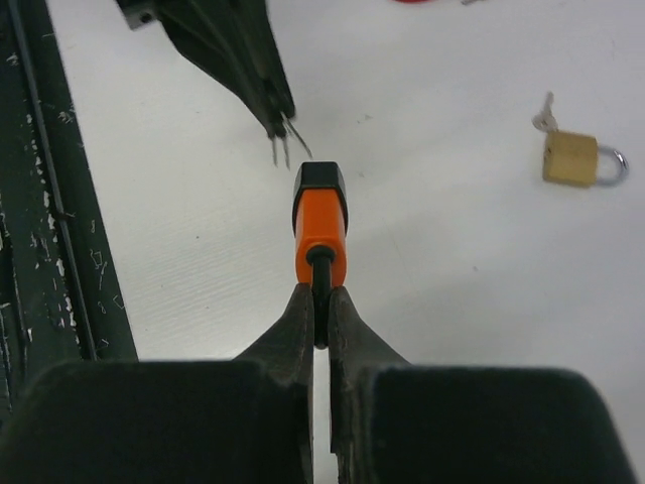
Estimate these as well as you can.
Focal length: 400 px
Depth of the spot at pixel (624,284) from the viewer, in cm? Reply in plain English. The camera is 33.3 cm from the spot at pixel (624,284).
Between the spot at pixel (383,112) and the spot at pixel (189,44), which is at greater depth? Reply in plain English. The spot at pixel (383,112) sits farther back.
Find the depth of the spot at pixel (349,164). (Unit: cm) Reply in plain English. Maybe 36.8 cm.
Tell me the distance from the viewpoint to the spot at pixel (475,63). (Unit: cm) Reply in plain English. About 39.3 cm.
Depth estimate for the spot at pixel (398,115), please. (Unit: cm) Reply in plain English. Looks like 38.0 cm.
